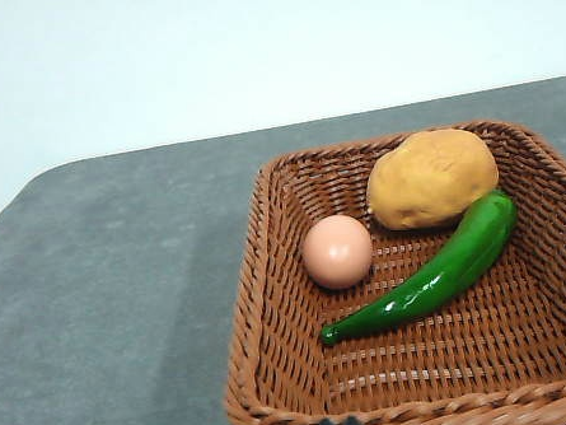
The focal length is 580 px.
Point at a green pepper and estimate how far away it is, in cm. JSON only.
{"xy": [431, 274], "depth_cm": 32.0}
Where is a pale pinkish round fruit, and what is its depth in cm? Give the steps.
Location: (338, 251)
Edges: (337, 215), (337, 289)
Span in pixels = 289 - 215 = 74 px
True span: about 4.7 cm
Depth = focal length * true span / span in pixels = 580 * 4.7 / 74 = 36.8 cm
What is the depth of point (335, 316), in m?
0.34
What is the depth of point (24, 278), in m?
0.46
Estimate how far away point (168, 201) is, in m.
0.56
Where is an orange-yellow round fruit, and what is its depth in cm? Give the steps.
Location: (431, 180)
Edges: (375, 220), (482, 139)
Span in pixels = sqrt((482 - 375)^2 + (220 - 139)^2) = 134 px
True span: about 9.0 cm
Depth = focal length * true span / span in pixels = 580 * 9.0 / 134 = 39.0 cm
